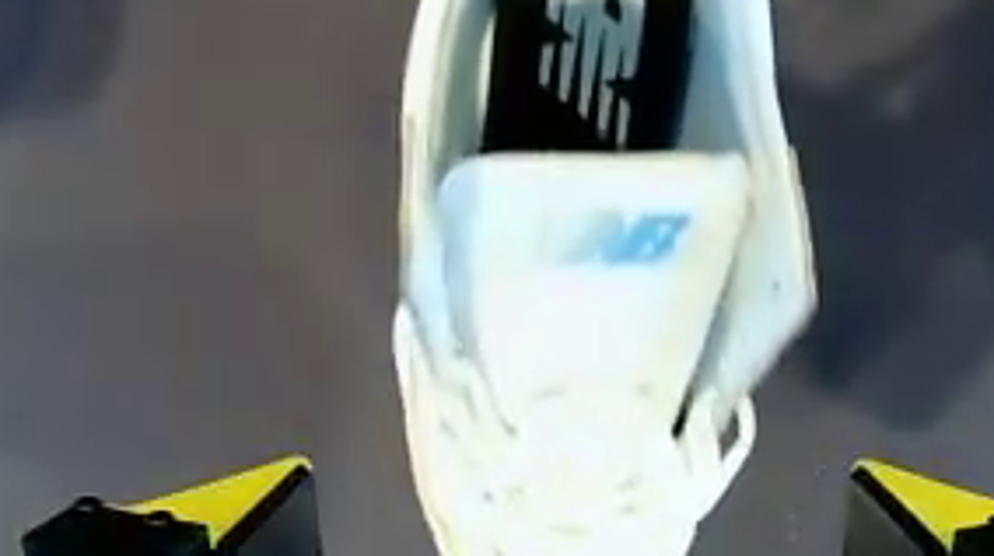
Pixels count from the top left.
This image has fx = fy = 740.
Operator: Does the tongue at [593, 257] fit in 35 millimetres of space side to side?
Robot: no
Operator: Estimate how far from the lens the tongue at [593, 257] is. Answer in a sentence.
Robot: The camera sees the tongue at [593, 257] at a depth of 15.5 centimetres.
